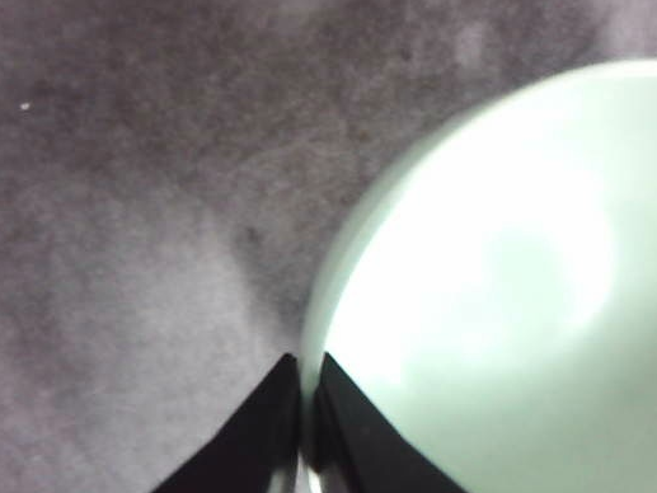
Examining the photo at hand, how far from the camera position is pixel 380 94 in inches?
6.49

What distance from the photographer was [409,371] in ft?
0.492

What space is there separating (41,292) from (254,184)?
61mm

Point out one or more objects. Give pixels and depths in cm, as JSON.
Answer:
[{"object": "bowl", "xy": [528, 309], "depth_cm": 16.3}]

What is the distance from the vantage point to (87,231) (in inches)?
5.65

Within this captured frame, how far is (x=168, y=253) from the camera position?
153 mm

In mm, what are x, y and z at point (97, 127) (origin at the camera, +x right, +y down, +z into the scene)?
(-56, -29, 138)

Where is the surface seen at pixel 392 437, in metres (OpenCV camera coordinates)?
(0.009, 0.029, 0.087)

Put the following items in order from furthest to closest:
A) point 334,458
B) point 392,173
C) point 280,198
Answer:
point 280,198 > point 392,173 > point 334,458

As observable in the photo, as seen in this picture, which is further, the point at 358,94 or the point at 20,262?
the point at 358,94

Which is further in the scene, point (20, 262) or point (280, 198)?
point (280, 198)

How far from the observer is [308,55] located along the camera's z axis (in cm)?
15.4

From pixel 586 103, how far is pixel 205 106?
0.089 m

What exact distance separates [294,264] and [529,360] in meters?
0.071

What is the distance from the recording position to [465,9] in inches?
6.63

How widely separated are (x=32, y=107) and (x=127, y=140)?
0.022 m

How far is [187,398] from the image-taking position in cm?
16.6

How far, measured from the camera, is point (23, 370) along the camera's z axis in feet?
0.480
